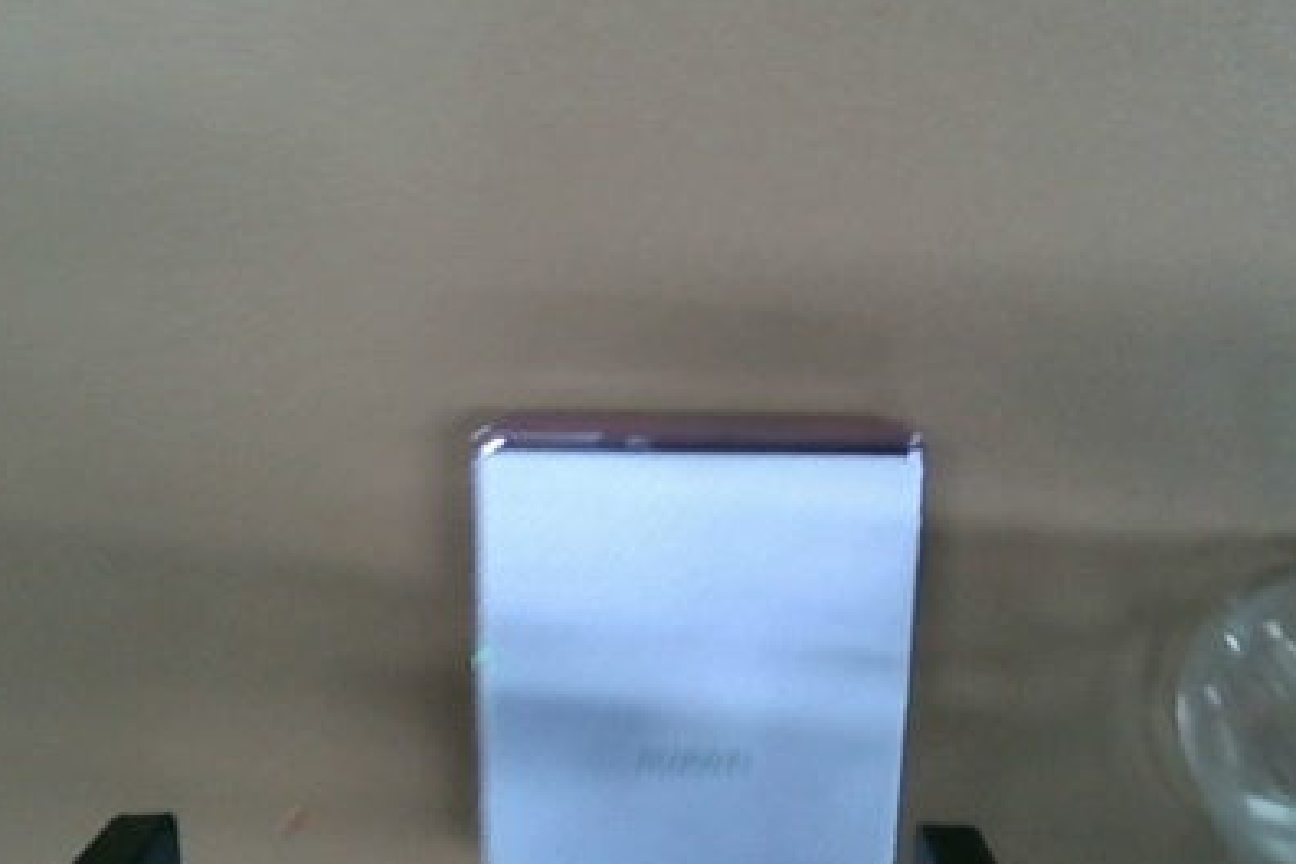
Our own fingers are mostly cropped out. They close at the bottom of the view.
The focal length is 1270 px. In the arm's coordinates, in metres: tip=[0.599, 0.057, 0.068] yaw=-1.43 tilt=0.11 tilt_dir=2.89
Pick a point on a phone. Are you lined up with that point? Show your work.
Phone: at (692, 659)
Spot straight below the gripper: (590, 671)
Error right in the image ≈ 0.018 m
Error up in the image ≈ 0.003 m
Image right, in the arm's axes = (cos(yaw), sin(yaw)) = (cos(-1.43), sin(-1.43)) = (0.140, -0.990)
Image up, in the arm's axes = (-sin(yaw), cos(yaw)) = (0.990, 0.140)
Move = error right * image right + error up * image up = 0.018 * (0.140, -0.990) + 0.003 * (0.990, 0.140) = (0.005, -0.017) m
Target = tip + move = (0.599, 0.057) + (0.005, -0.017) = (0.604, 0.040) m
Distance to move = sqrt(0.005^2 + (-0.017)^2) = 0.018 m
Lined up (within 0.02 m)? 0.018 < 0.02, so yes
